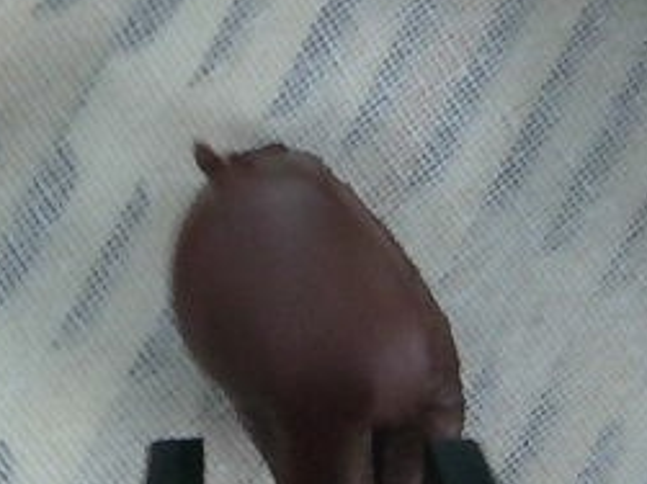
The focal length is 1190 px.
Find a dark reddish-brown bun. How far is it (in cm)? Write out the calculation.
Pixel: (308, 330)
Edge pixels: (220, 388), (436, 304)
Size in pixels = √((436 − 220)² + (388 − 304)²) = 232 px
Actual size ≈ 3.6 cm
Depth = focal length × actual size / size in pixels = 1190 × 3.6 / 232 = 18.5 cm
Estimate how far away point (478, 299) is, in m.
0.210
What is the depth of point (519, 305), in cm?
21.2
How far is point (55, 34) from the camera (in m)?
0.192
